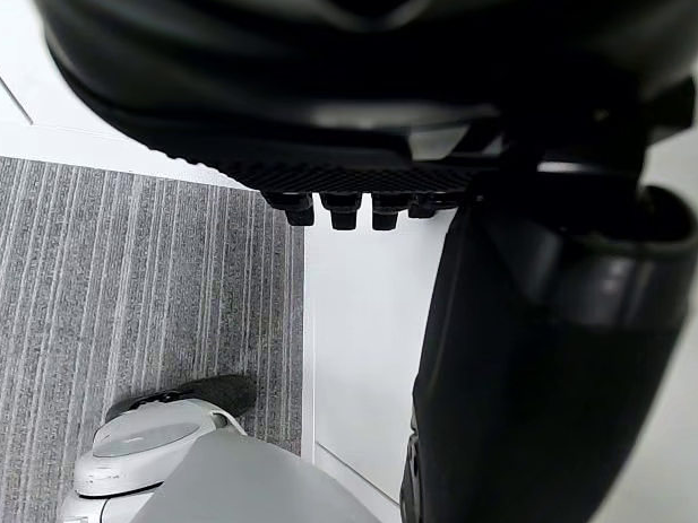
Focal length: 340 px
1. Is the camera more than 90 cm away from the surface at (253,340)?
no
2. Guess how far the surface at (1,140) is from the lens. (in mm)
Roughly 502 mm from the viewpoint.
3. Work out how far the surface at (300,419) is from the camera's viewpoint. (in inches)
Around 22.4 in.
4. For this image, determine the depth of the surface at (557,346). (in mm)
It's about 44 mm away.
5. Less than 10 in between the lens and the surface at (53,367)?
no
